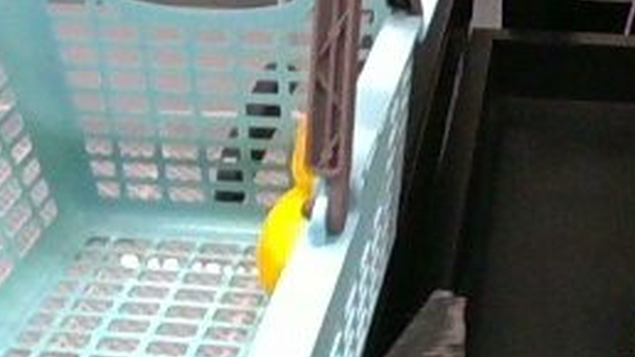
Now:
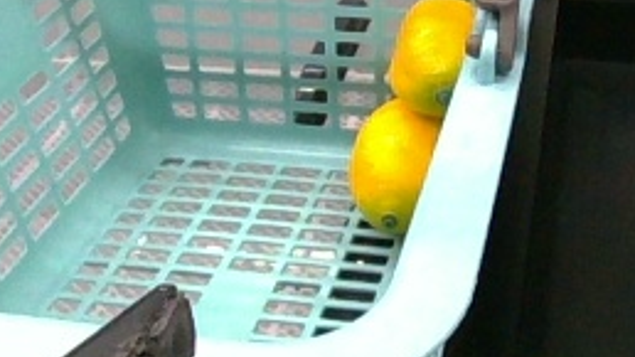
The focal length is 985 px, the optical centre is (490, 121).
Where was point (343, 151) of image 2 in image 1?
[259, 228]
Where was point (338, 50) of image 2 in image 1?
[251, 134]
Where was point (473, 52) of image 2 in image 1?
[308, 216]
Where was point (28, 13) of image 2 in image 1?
out of view
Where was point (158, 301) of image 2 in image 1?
on the gripper
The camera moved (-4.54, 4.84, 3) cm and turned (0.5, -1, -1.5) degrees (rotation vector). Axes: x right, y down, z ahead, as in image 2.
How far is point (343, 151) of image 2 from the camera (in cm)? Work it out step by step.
In image 1: (259, 228)
Lens distortion: small
Without the rotation = (259, 228) rotated by (-0.5, 1, 1.5) degrees = (274, 230)
Shift in y = 230 - 151 = 79 px
Pixels from centre = 230 - 121 = 109 px
Depth = (focal length · move down - pixels from centre · move ahead) / shift = (985 · 4.84 - 109 · 3) / 79 = (4767.4 - 327) / 79 = 4440.4 / 79 = 56.2 cm
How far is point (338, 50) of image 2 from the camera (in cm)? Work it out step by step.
In image 1: (251, 134)
Lens distortion: small
Without the rotation = (251, 134) rotated by (-0.5, 1, 1.5) degrees = (269, 137)
Shift in y = 137 - 50 = 87 px
Pixels from centre = 137 - 121 = 16 px
Depth = (focal length · move down - pixels from centre · move ahead) / shift = (985 · 4.84 - 16 · 3) / 87 = (4767.4 - 48) / 87 = 4719.4 / 87 = 54.2 cm
